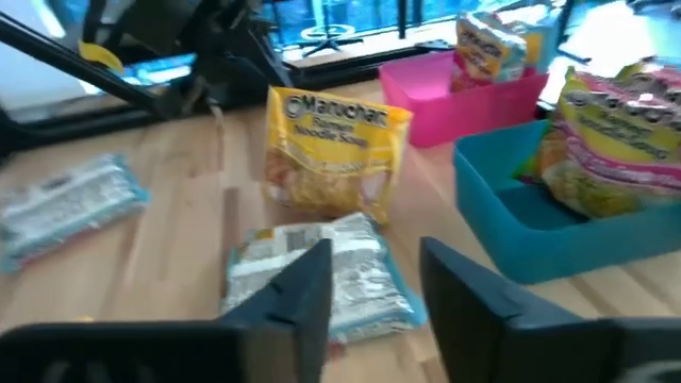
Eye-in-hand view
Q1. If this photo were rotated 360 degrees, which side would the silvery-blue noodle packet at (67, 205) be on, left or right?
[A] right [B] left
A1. [B] left

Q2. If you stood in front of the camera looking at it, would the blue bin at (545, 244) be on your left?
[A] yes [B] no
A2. [A] yes

